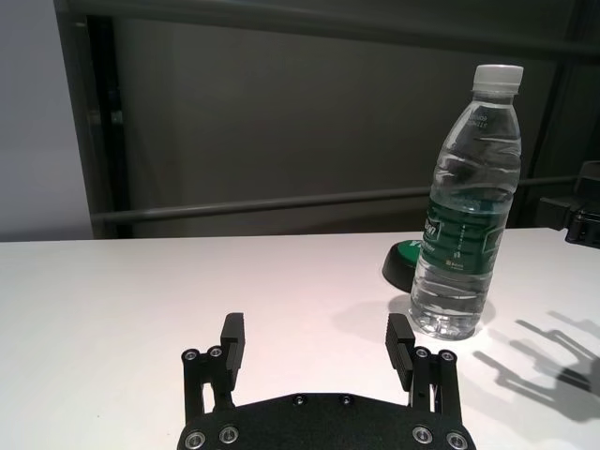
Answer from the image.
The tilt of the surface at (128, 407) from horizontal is 0°.
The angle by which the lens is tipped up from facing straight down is 68°.
